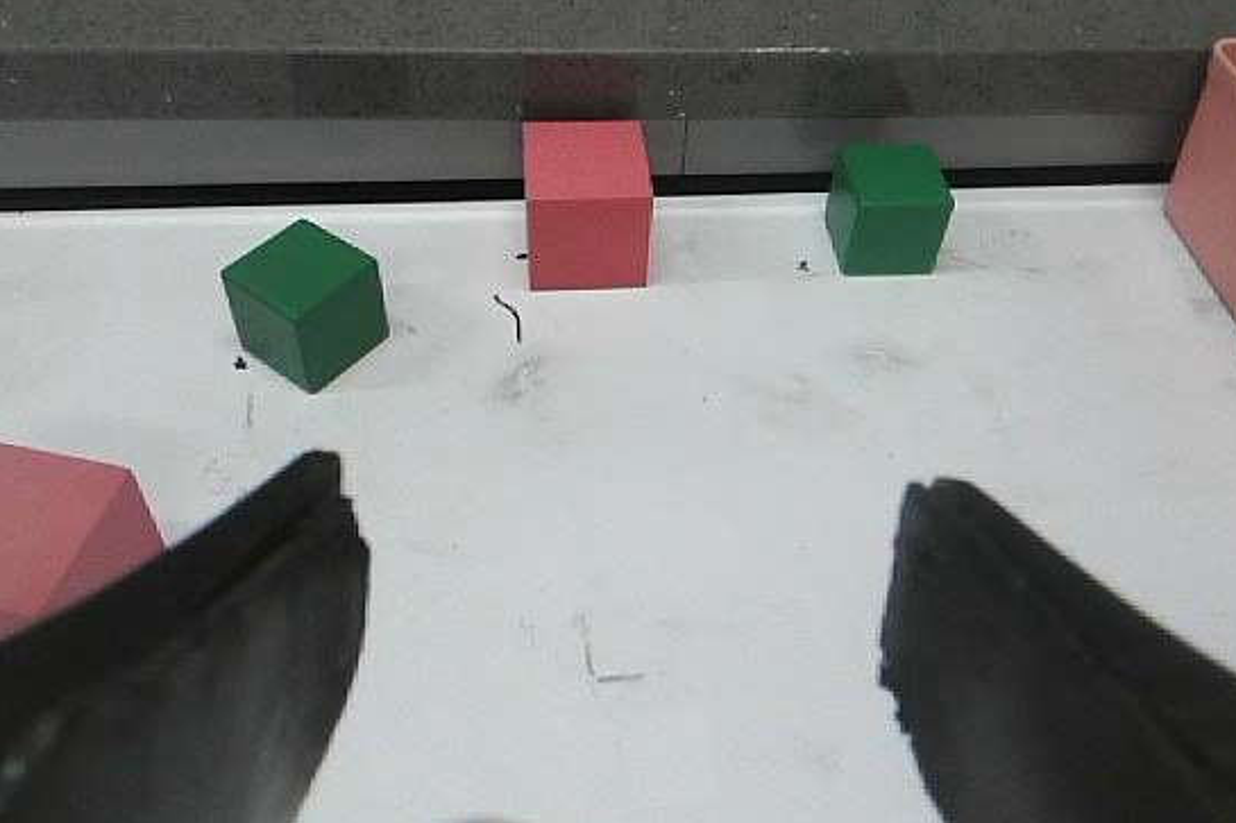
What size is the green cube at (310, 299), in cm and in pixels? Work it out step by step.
True span ~ 7.0 cm
Opposite edges: (248, 348), (368, 254)
Span in pixels = sqrt((368 - 248)**2 + (348 - 254)**2) = 152 px
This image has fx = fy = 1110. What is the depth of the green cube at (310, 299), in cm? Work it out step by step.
Distance = focal length * true span / span in pixels = 1110 * 7.0 / 152 = 51.1 cm
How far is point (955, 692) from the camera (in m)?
0.099
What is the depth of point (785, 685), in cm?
41.1
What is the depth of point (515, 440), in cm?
48.7
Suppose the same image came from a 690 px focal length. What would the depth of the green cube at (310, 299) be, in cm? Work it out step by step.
Distance = focal length * true span / span in pixels = 690 * 7.0 / 152 = 31.8 cm
